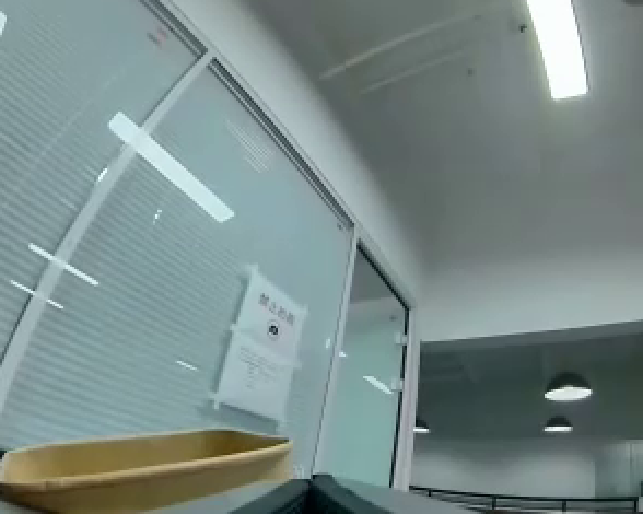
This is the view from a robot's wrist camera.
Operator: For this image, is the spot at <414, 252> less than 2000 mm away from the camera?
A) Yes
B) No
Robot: B
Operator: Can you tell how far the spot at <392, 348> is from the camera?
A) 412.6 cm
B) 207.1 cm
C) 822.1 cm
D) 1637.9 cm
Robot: B
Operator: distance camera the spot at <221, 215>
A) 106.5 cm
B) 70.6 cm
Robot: A
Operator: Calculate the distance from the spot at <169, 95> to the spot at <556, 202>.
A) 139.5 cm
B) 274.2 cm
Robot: B
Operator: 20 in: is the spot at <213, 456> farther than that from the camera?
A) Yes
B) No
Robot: B
